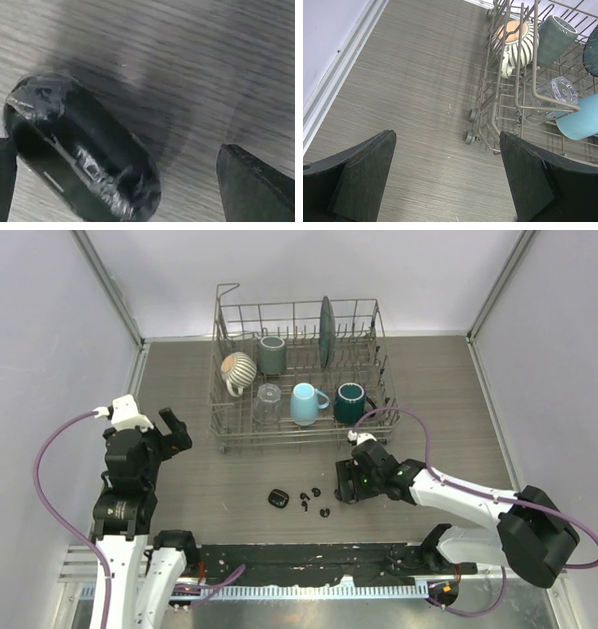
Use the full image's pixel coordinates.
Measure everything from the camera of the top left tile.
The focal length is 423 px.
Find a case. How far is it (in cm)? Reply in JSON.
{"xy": [84, 155], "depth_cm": 12.7}
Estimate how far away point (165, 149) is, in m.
0.161
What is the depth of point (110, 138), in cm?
12.9
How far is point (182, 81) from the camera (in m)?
0.151
